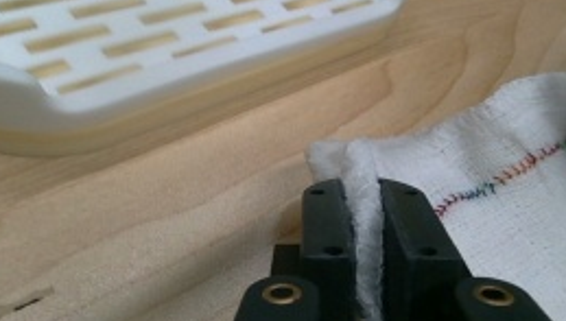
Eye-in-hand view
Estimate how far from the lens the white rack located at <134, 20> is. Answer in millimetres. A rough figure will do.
145 millimeters
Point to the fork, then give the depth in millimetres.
not visible
